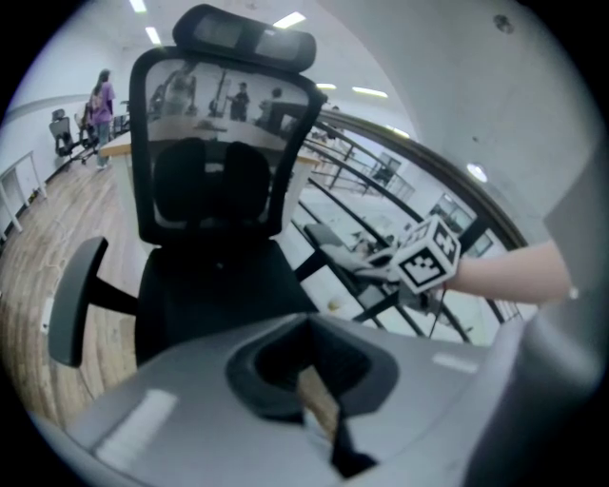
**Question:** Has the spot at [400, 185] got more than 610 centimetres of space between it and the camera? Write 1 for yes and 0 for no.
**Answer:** 0

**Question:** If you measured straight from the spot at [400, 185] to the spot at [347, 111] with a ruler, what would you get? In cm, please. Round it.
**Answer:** 300 centimetres

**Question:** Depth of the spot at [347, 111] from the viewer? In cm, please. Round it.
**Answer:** 361 centimetres

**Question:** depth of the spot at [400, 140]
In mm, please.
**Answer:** 416 millimetres

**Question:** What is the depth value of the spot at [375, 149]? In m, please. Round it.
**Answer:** 3.74 metres

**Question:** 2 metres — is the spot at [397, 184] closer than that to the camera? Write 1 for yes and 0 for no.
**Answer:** 0

